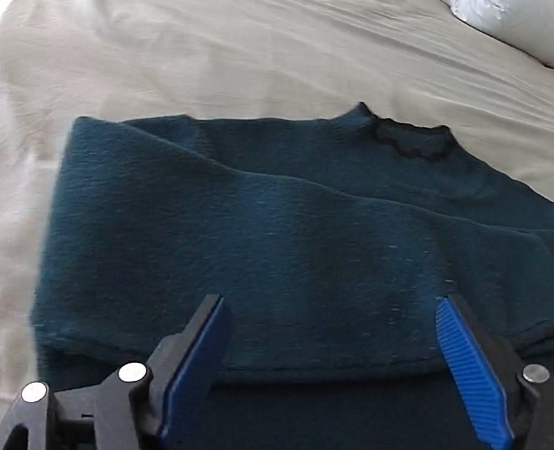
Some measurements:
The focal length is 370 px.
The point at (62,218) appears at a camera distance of 16.3cm.
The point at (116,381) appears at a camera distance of 7.3cm.
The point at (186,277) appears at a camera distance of 17.0cm.
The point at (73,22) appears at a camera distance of 34.0cm.
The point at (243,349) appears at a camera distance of 16.3cm.
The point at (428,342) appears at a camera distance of 18.8cm.
